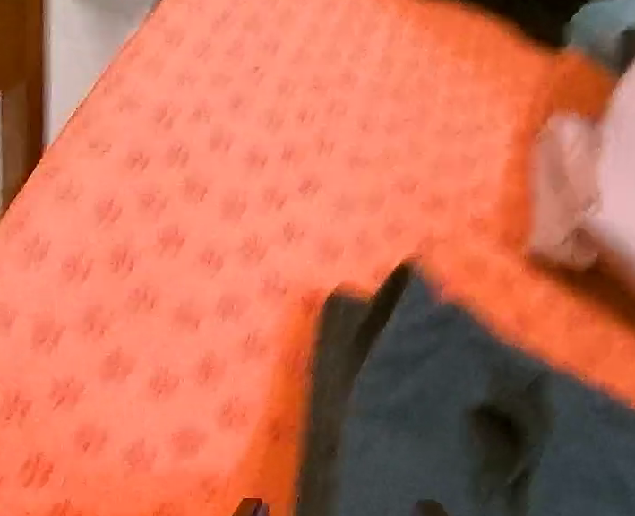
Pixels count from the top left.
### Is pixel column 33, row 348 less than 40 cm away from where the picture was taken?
Yes

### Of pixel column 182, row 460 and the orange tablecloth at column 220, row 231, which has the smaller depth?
Pixel column 182, row 460

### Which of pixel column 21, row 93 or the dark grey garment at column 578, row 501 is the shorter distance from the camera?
The dark grey garment at column 578, row 501

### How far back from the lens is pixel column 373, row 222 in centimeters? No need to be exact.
32 cm

